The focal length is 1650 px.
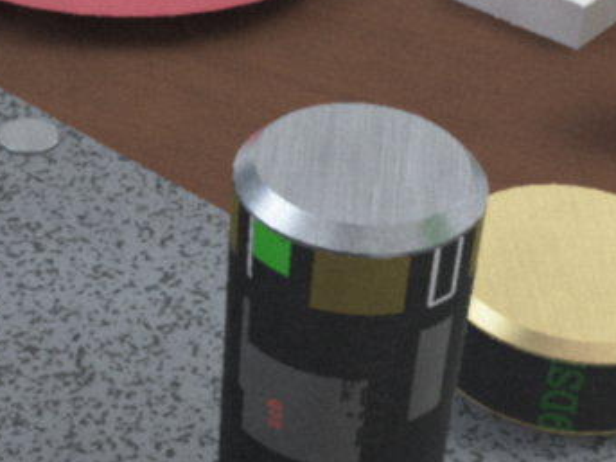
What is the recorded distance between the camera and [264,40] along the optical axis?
0.649 metres

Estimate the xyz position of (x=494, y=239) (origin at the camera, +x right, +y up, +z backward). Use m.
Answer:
(0.056, -0.003, -0.490)

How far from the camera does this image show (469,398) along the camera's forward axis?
0.478 meters

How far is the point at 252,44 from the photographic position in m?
0.646

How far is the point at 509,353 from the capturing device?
1.510 feet

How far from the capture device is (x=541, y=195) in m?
0.512

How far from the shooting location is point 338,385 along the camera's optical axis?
1.116 feet

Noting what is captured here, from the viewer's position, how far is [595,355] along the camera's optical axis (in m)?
0.454

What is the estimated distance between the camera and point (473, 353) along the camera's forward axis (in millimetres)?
469

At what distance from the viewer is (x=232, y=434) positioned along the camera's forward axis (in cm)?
36.7
